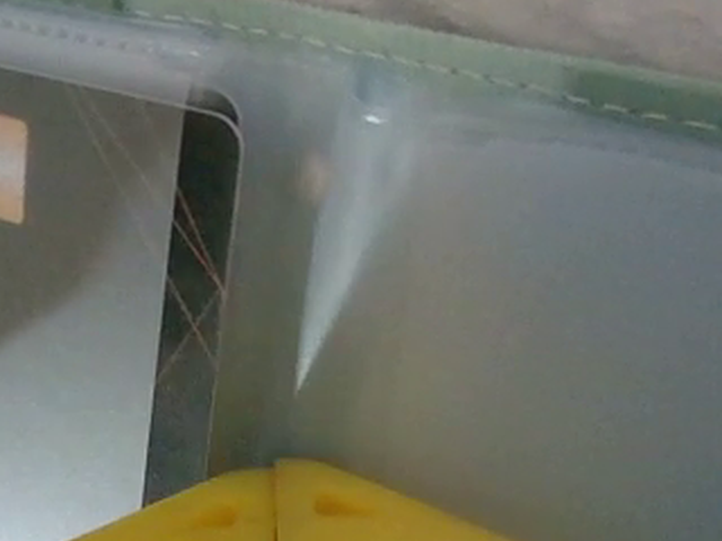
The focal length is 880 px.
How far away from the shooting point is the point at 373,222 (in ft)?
0.29

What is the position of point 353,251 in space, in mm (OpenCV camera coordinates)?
(-1, -2, 89)

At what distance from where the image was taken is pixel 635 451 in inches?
3.45

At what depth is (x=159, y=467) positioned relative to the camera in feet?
0.33

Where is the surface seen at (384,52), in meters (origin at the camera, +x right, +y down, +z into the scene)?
(0.002, -0.020, 0.082)

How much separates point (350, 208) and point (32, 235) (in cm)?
3.7

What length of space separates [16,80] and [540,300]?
0.192 feet

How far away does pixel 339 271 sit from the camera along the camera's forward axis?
9.0 cm

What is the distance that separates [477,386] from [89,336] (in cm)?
4.3

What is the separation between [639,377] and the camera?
0.09 metres

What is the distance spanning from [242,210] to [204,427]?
2.6cm

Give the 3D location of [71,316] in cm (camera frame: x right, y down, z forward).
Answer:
(-3.3, 0.5, 9.7)

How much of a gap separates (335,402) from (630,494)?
0.03 m

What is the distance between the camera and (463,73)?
0.265ft

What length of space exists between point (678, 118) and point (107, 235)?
57 millimetres

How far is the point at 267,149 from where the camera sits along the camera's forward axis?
86 mm

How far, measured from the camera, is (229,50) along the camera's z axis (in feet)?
0.28

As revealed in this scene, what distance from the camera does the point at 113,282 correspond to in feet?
0.31
